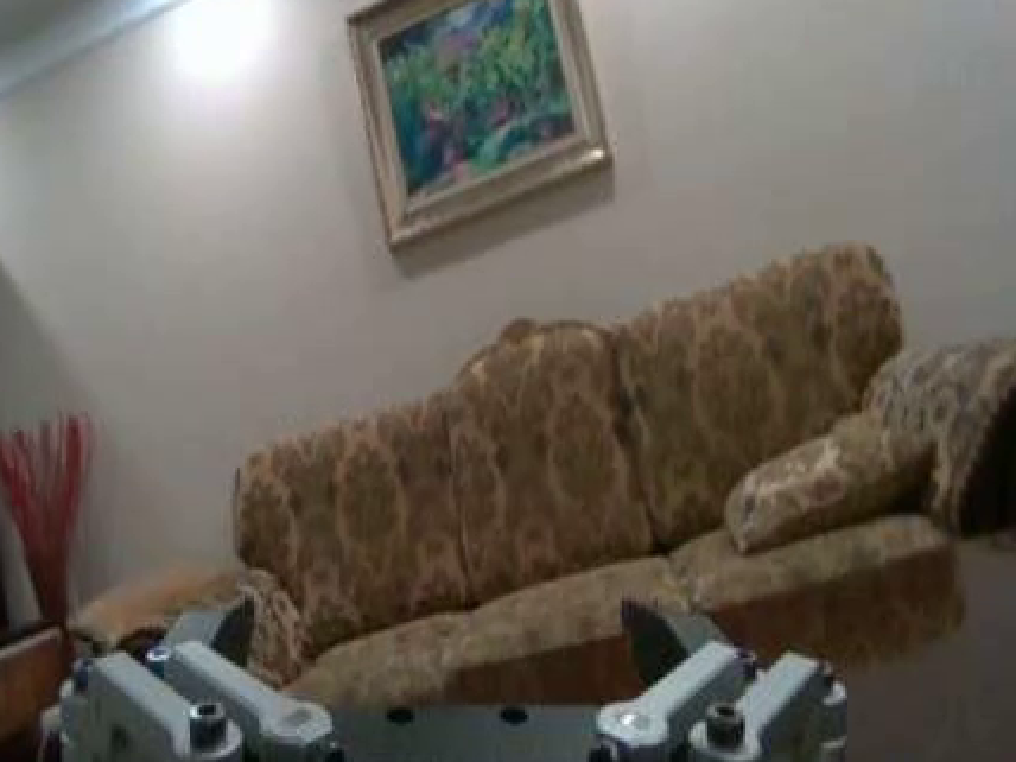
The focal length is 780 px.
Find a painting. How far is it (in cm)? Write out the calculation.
Pixel: (478, 91)
Edges: (365, 107), (586, 61)
Apparent size = sqrt((586 - 365)^2 + (107 - 61)^2) = 226 px
True size ≈ 77.8 cm
Distance from the camera = focal length * true size / apparent size = 780 * 77.8 / 226 = 268.5 cm
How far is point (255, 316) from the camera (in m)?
2.903
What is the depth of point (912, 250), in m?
2.395
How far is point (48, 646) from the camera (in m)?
2.384
